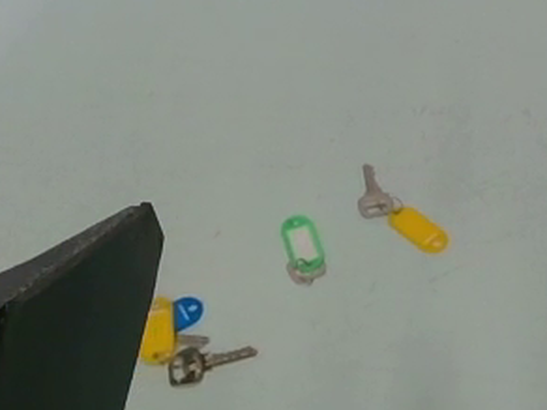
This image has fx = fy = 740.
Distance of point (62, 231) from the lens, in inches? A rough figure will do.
22in

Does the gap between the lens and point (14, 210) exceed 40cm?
yes

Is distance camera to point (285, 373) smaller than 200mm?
no

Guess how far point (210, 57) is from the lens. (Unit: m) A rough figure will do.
0.66m

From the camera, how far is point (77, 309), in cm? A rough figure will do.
12cm

